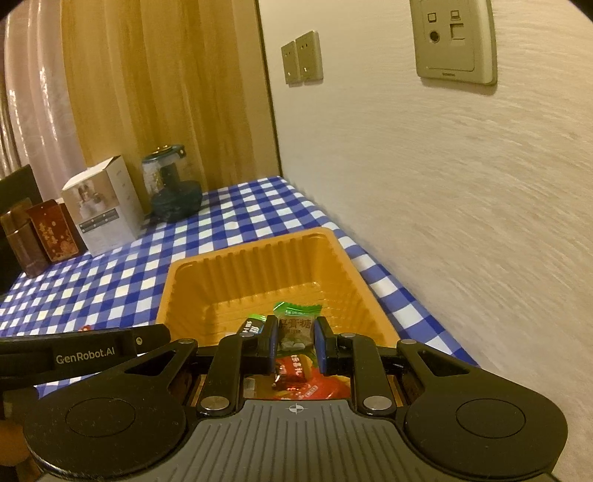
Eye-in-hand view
From where the picture was taken, the green-topped candy packet located at (297, 319) is about 13.8 cm away.
In camera coordinates, the surface at (338, 89) has a depth of 33.6 cm.
Between the green-topped candy packet located at (297, 319) and the surface at (335, 257), the distance is 17.6 cm.
The camera depth at the surface at (249, 26) is 50.1 cm.
The camera sees the surface at (433, 238) at a depth of 26.2 cm.
